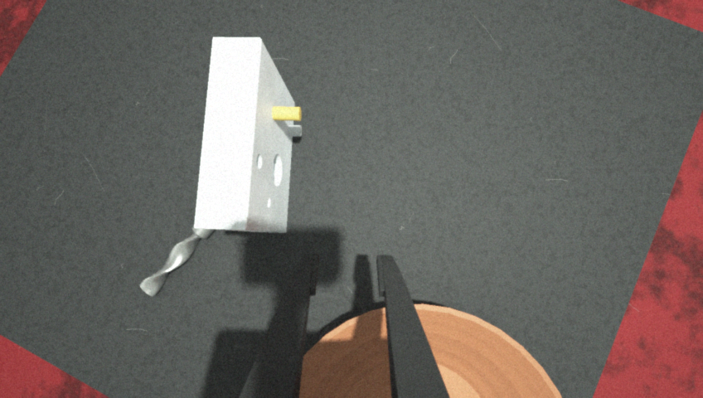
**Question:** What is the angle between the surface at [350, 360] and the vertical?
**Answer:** 57 degrees.

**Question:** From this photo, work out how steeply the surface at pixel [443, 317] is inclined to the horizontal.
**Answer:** 34 degrees.

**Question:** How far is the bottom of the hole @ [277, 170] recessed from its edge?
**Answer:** 0.005 metres.

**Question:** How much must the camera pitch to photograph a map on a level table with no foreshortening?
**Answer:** 7 degrees.

